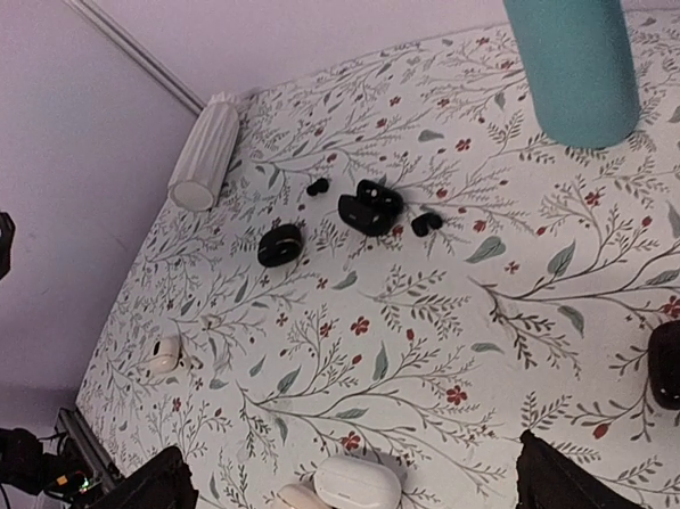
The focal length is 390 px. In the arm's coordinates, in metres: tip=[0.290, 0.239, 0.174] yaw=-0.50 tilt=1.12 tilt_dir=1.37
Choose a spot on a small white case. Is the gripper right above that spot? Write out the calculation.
Small white case: pixel (363, 489)
Going straight down, the gripper lands at: (491, 477)
Gap right in the picture ≈ -0.082 m
Gap up in the picture ≈ 0.001 m
Picture right, in the arm's axes = (cos(yaw), sin(yaw)) = (cos(-0.50), sin(-0.50)) = (0.878, -0.479)
Picture up, in the arm's axes = (-sin(yaw), cos(yaw)) = (0.479, 0.878)
Move = gap right · picture right + gap up · picture up = -0.082 · (0.878, -0.479) + 0.001 · (0.479, 0.878) = (-0.072, 0.040) m
Goal = tip + move = (0.290, 0.239) + (-0.072, 0.040) = (0.218, 0.279) m
Distance to move = √((-0.072)² + 0.040²) = 0.082 m
Lined up (within 0.02 m)? 0.082 ≥ 0.02, so no
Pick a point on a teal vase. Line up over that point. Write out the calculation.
Teal vase: pixel (573, 44)
Going straight down, the gripper lands at: (491, 477)
Gap right in the picture ≈ 0.143 m
Gap up in the picture ≈ 0.224 m
Picture right, in the arm's axes = (cos(yaw), sin(yaw)) = (cos(-0.50), sin(-0.50)) = (0.878, -0.479)
Picture up, in the arm's axes = (-sin(yaw), cos(yaw)) = (0.479, 0.878)
Move = gap right · picture right + gap up · picture up = 0.143 · (0.878, -0.479) + 0.224 · (0.479, 0.878) = (0.233, 0.128) m
Goal = tip + move = (0.290, 0.239) + (0.233, 0.128) = (0.523, 0.367) m
Distance to move = √(0.233² + 0.128²) = 0.266 m
Lined up to begin with (within 0.02 m)? 0.266 ≥ 0.02, so no
